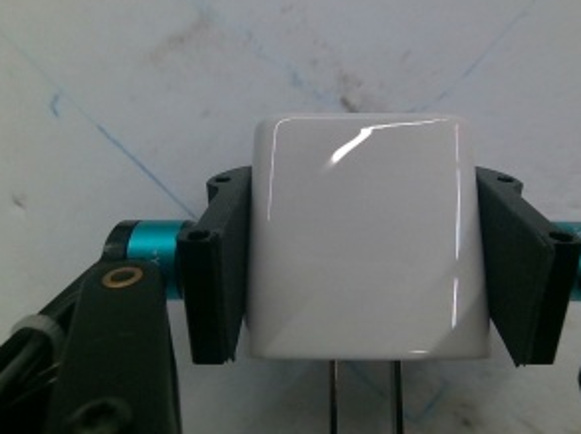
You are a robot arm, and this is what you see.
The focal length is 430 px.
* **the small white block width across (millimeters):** 47
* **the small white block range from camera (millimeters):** 86
